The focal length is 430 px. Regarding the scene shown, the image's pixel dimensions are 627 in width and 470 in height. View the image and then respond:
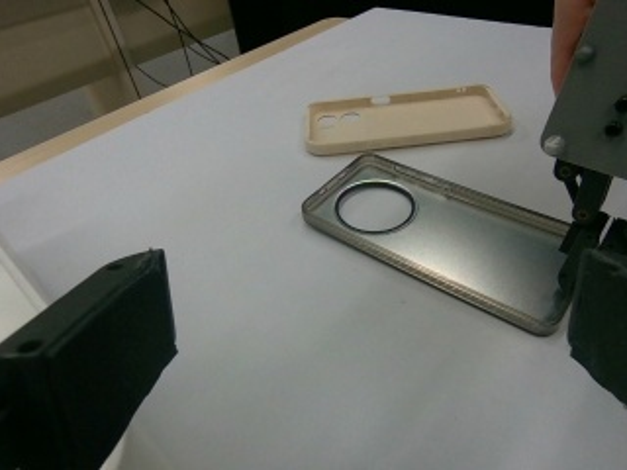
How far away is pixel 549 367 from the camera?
0.186 meters

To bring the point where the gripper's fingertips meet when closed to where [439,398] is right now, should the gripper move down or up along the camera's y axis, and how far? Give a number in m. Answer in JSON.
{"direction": "down", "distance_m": 0.065}

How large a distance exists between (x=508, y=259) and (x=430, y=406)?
10.2 cm

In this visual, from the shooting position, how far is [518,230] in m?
0.253

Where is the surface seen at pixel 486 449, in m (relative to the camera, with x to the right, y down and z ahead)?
(0.069, 0.085, 0.164)

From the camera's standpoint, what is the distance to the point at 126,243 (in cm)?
29.3

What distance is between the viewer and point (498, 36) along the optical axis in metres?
0.492

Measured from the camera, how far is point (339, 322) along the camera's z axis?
22.1 centimetres

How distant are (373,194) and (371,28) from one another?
377mm

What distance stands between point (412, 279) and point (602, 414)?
10.6 cm

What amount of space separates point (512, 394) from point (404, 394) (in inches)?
1.83

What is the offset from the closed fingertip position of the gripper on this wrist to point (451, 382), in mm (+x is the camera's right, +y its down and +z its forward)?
(46, 60, 75)

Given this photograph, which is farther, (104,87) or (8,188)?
(104,87)

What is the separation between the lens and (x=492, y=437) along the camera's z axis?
0.167m

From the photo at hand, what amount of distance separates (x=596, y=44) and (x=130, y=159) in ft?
1.182

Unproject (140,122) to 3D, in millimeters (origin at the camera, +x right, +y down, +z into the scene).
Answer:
(-177, -116, 442)

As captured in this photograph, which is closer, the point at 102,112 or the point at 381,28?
the point at 381,28

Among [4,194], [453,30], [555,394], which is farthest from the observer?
[453,30]

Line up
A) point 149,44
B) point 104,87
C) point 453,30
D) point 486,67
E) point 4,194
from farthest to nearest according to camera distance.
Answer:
1. point 104,87
2. point 149,44
3. point 453,30
4. point 486,67
5. point 4,194

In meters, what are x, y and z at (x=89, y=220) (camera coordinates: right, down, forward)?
(-0.165, -0.011, 0.320)

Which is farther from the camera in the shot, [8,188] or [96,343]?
[8,188]

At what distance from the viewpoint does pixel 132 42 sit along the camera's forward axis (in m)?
1.588

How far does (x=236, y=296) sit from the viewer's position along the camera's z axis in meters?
0.244

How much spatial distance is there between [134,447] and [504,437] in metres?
0.155

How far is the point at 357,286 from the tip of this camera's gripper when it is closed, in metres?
0.128

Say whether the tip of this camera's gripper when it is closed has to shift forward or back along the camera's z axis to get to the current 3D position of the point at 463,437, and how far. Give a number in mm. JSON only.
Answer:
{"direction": "forward", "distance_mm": 57}

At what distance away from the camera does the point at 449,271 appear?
236mm
